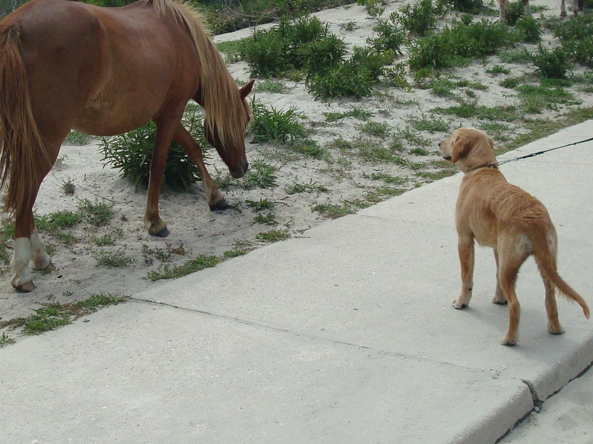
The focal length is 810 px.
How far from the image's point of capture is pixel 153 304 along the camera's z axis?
4.52 m

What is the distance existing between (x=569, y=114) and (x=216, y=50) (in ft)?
16.4

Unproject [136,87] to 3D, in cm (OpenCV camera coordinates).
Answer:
(-107, -91, 539)

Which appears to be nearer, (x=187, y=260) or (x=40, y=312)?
(x=40, y=312)

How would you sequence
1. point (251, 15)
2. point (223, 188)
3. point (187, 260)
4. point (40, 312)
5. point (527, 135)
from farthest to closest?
point (251, 15) → point (527, 135) → point (223, 188) → point (187, 260) → point (40, 312)

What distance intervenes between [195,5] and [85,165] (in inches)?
147

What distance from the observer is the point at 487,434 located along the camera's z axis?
3.34 metres

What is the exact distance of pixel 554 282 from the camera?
3.81 m

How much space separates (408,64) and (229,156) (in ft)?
17.0

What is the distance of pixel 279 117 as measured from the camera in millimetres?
7841

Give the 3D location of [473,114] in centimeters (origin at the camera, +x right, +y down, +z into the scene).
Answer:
(193, -118, 909)

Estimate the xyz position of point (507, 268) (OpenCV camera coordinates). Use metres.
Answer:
(0.96, 0.21, 3.87)

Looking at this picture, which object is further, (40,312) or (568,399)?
(40,312)

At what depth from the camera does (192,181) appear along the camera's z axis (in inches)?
264

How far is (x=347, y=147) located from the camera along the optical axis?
7.86 meters

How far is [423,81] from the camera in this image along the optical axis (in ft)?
33.3

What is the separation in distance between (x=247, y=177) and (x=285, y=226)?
1085mm

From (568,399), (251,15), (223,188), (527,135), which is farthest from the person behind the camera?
(251,15)

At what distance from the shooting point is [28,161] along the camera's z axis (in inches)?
184

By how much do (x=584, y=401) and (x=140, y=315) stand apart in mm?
2205

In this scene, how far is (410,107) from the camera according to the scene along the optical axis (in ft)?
30.3

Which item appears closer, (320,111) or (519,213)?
(519,213)

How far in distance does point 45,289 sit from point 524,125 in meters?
5.87
